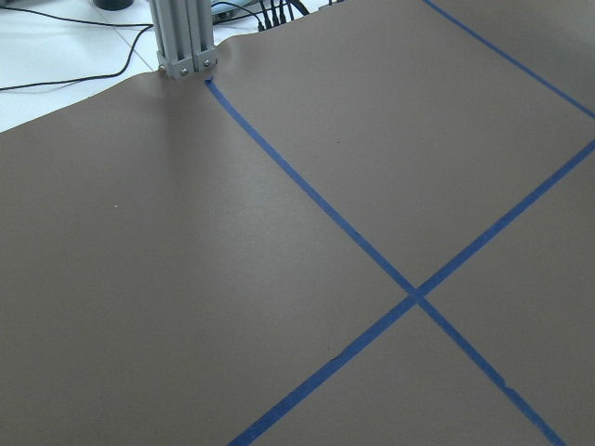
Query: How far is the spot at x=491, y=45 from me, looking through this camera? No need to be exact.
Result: 639 millimetres
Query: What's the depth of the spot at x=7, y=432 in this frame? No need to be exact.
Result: 313 millimetres
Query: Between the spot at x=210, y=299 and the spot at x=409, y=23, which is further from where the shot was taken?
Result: the spot at x=409, y=23
